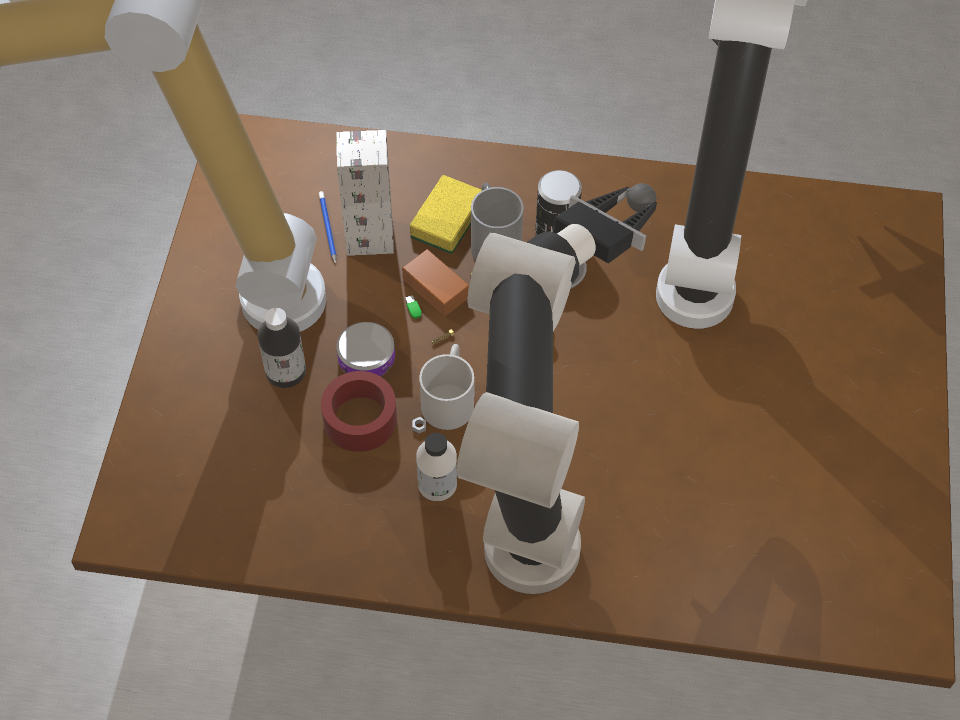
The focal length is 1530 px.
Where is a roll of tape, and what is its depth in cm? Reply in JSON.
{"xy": [358, 389], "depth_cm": 221.8}
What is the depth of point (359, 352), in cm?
223.7
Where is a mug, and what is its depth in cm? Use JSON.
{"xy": [495, 214], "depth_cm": 236.8}
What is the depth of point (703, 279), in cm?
222.1
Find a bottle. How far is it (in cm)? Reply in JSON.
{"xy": [281, 349], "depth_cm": 216.1}
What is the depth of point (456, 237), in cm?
236.3
